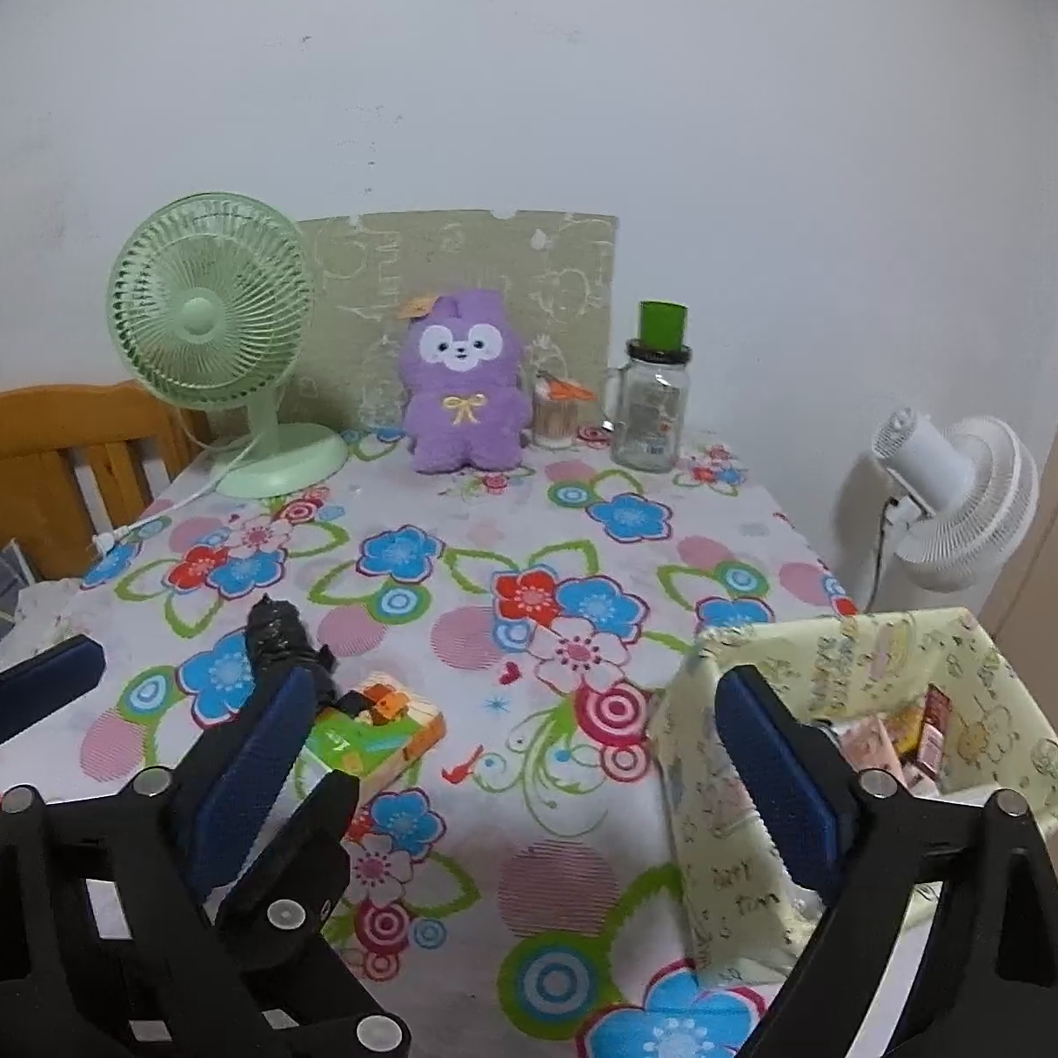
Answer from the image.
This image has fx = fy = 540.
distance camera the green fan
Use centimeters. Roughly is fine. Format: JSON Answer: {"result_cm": 38}
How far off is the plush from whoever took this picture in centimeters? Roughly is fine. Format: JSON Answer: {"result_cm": 56}
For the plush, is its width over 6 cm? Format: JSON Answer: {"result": true}
